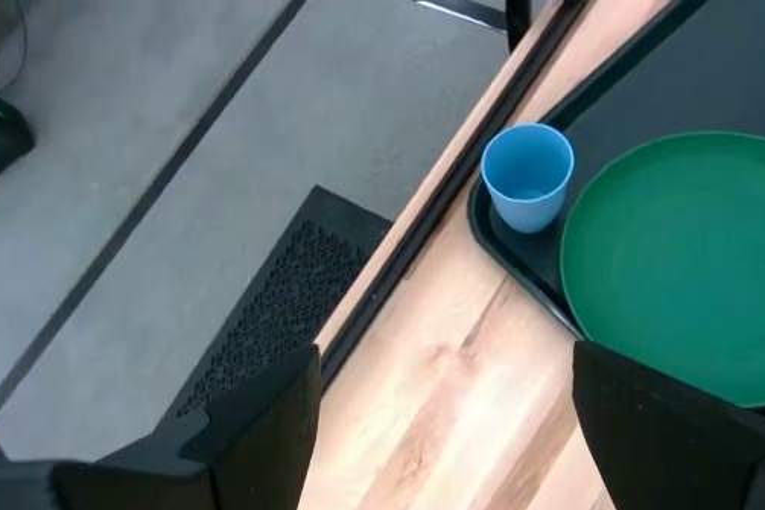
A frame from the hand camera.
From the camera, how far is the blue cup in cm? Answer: ~47.5 centimeters
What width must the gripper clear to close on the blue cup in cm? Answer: ~8.4 centimeters
